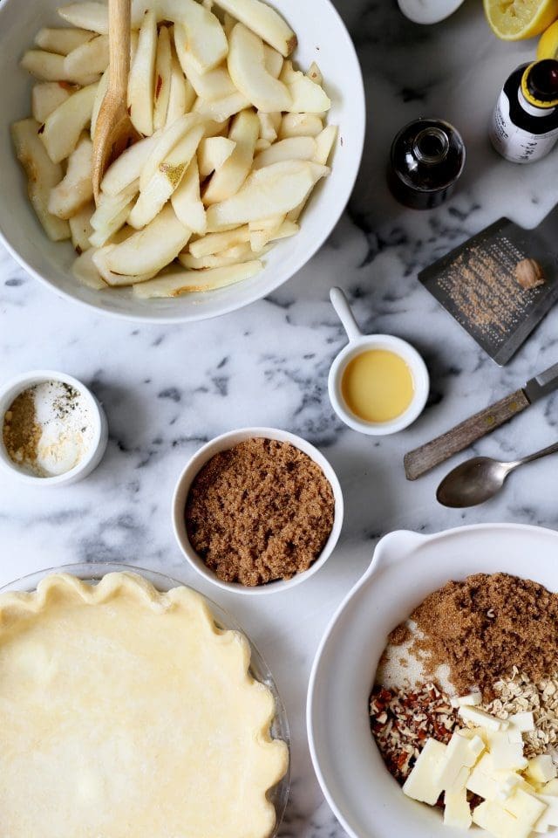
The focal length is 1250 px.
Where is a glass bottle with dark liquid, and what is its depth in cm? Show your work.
Location: (425, 163)
Endpoints: (411, 208), (439, 120)
Size in pixels = √((439 - 411)² + (208 - 120)²) = 92 px
Actual size ≈ 6.0 cm
Depth = focal length × actual size / size in pixels = 1250 × 6.0 / 92 = 81.5 cm
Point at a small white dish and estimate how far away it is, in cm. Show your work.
Location: (223, 447)
Endpoints: (173, 499), (342, 511)
Size in pixels = √((342 - 173)² + (511 - 499)²) = 169 px
Actual size ≈ 11.1 cm
Depth = focal length × actual size / size in pixels = 1250 × 11.1 / 169 = 82.1 cm
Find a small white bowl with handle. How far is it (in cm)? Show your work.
Location: (366, 346)
Endpoints: (333, 288), (401, 429)
Size in pixels = √((401 - 333)² + (429 - 288)²) = 157 px
Actual size ≈ 10.4 cm
Depth = focal length × actual size / size in pixels = 1250 × 10.4 / 157 = 82.8 cm
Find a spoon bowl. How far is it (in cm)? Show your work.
Location: (472, 483)
Endpoints: (438, 499), (507, 465)
Size in pixels = √((507 - 438)² + (499 - 465)²) = 77 px
Actual size ≈ 5.2 cm
Depth = focal length × actual size / size in pixels = 1250 × 5.2 / 77 = 84.4 cm
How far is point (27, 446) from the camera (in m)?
0.83
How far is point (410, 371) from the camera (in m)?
0.84
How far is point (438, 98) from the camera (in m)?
0.85
